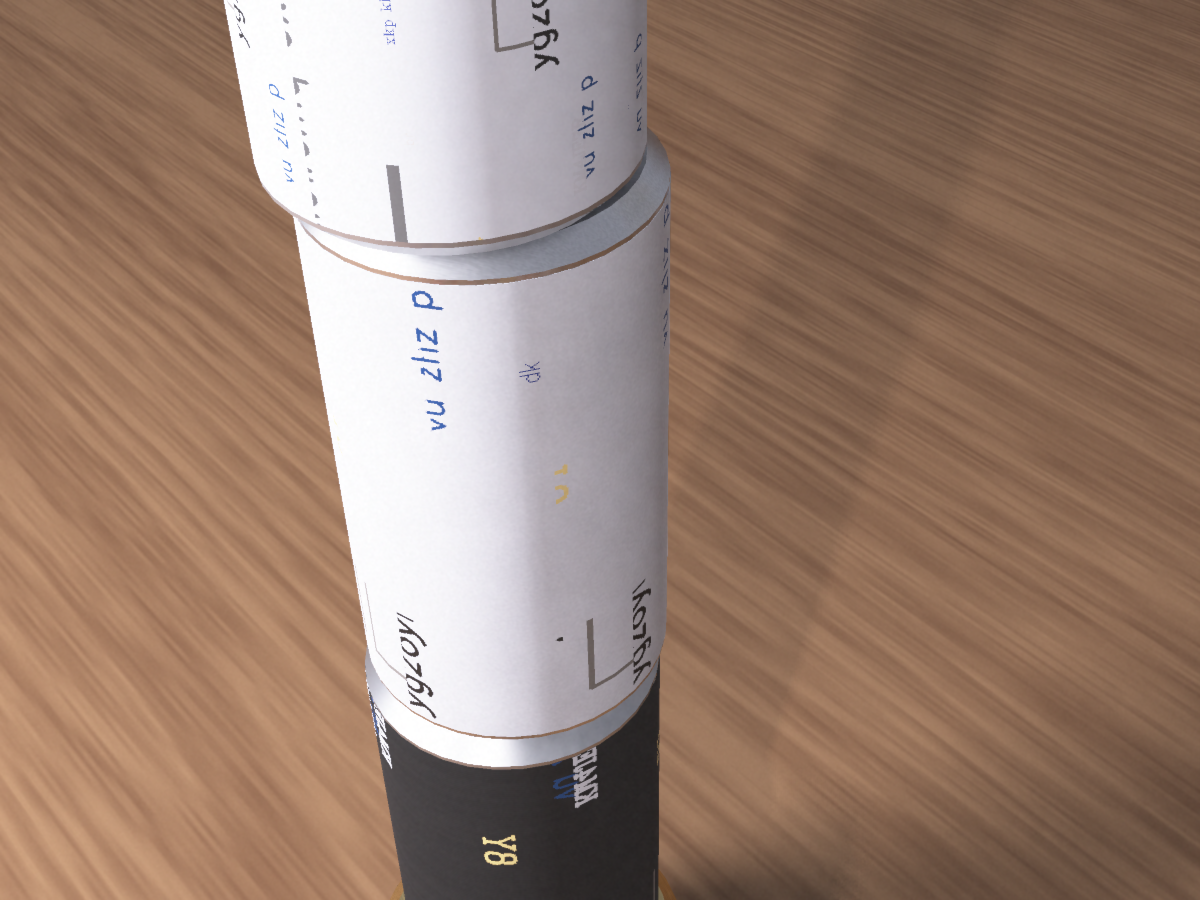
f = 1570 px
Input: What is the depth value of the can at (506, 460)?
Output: Around 27.4 cm.
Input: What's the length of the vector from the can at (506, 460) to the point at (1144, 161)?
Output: It comes to 69.3 cm.
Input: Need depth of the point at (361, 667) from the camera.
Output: Looks like 60.0 cm.
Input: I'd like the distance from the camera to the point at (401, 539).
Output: The point at (401, 539) sits about 29.3 cm away.
